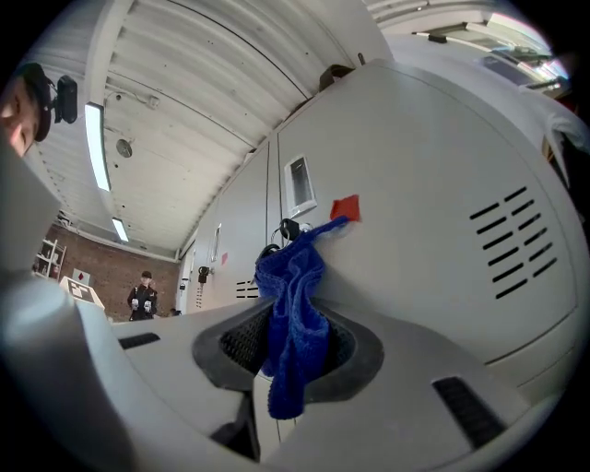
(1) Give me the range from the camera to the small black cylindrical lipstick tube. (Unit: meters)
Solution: I can't tell, because I don't see any small black cylindrical lipstick tube.
(2) Depth to the spot at [384, 293], please. (Unit: meters)
Solution: 0.087 metres
(3) Check whether the camera can see a blue cloth. (Y/N)
Solution: Y
(4) At which pixel can you see a red tag, and how far away, in meters?
Solution: [346, 207], 0.129 metres
(5) How far is the spot at [314, 208] from the spot at [268, 169], in meters?
Solution: 0.163 metres
